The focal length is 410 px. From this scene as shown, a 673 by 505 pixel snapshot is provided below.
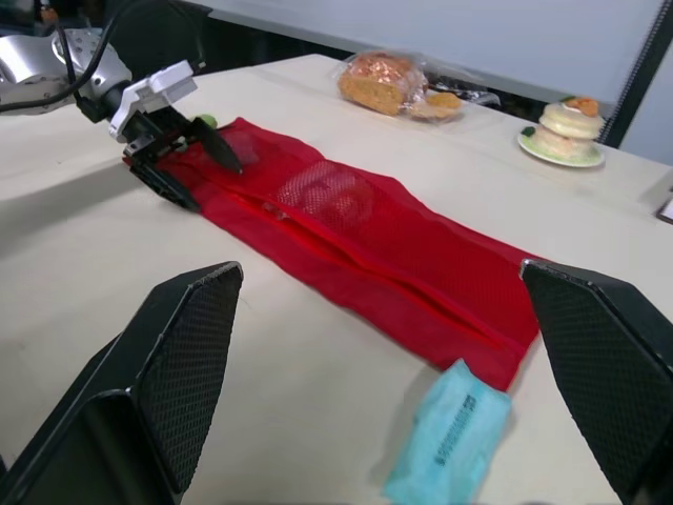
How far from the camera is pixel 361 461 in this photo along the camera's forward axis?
232 mm

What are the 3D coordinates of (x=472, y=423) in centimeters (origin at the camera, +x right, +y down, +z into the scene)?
(7.8, 9.7, 23.2)

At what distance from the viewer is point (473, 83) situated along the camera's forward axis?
2.267 ft

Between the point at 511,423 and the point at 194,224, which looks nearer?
the point at 511,423

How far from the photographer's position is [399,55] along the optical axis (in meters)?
0.682

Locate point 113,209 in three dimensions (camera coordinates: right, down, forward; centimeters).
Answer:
(-22.5, -4.3, 41.1)

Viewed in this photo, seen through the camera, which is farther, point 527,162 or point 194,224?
point 527,162

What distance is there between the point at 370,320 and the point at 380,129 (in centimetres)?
38.7

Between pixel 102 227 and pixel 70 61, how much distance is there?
14.9 cm

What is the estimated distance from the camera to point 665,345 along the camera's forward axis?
6.1 cm

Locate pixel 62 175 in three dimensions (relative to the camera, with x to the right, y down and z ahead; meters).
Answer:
(-0.306, -0.087, 0.454)

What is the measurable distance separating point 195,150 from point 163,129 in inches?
2.79

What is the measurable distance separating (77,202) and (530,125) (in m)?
0.659

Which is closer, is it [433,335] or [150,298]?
[150,298]

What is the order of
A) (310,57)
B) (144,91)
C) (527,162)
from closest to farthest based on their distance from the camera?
(144,91), (527,162), (310,57)

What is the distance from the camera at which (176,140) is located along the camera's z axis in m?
0.435

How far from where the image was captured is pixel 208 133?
0.438m

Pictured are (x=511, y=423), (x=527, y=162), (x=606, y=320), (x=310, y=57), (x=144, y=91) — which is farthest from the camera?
(x=310, y=57)

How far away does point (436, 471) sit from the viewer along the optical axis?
0.695 feet

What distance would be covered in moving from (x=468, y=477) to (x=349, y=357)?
0.106 meters

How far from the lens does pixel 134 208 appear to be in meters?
0.415

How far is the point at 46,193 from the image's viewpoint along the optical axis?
0.427m

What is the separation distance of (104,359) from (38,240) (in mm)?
392
